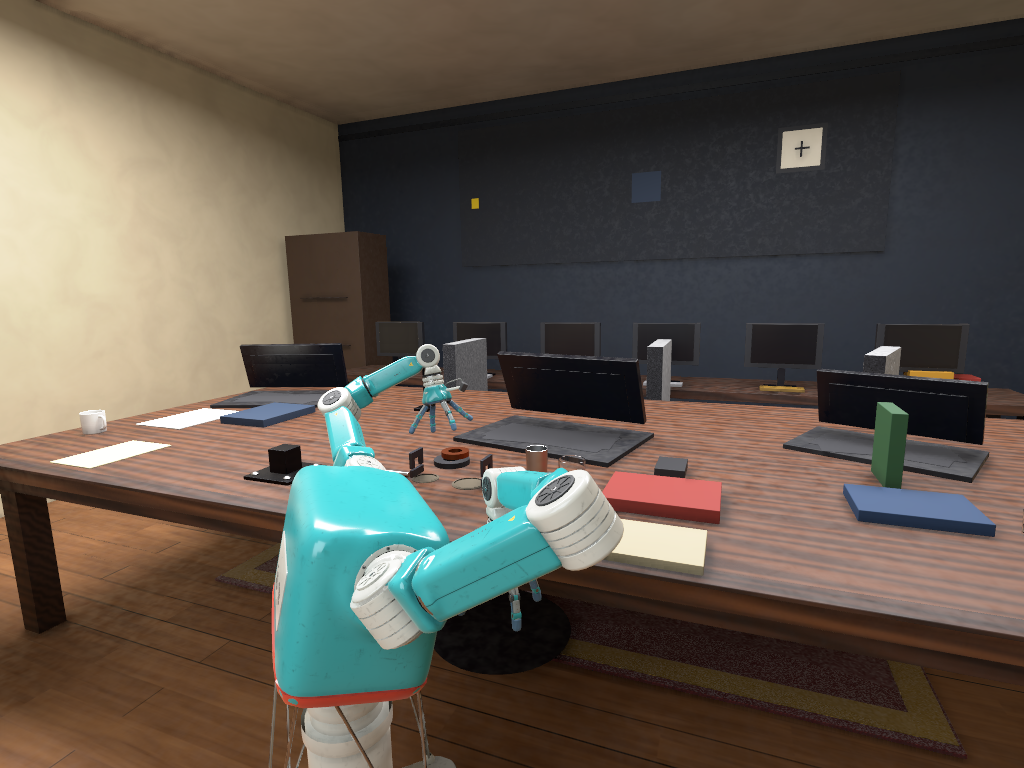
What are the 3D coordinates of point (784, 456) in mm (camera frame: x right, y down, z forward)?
(931, 248, 1881)

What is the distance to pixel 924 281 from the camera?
440.5cm

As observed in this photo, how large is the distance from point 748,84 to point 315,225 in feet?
14.29

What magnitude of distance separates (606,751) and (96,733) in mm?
1573

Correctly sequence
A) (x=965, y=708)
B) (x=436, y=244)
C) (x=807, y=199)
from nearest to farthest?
(x=965, y=708) < (x=807, y=199) < (x=436, y=244)

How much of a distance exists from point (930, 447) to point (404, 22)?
13.189 ft

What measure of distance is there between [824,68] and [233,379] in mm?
5641

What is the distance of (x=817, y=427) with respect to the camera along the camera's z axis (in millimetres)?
2188

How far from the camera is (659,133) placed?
4917 mm

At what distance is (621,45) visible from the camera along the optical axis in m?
4.28

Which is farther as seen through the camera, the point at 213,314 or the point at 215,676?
the point at 213,314

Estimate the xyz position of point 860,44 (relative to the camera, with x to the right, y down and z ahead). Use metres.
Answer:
(2.727, -2.657, 4.311)

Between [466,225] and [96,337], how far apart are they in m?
3.35

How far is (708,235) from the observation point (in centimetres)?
490.4

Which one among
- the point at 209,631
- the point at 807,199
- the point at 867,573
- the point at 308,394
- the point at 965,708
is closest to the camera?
the point at 867,573

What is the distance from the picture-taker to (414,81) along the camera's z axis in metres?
4.93

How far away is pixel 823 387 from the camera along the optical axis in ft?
6.87

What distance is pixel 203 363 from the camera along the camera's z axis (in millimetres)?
4705

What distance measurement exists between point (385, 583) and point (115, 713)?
172.2cm

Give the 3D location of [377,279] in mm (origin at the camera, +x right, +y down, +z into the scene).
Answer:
(-1301, -1011, 5330)

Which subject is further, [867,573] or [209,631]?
[209,631]

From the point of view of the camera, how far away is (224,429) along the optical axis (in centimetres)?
241.0

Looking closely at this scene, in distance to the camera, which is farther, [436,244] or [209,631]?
[436,244]
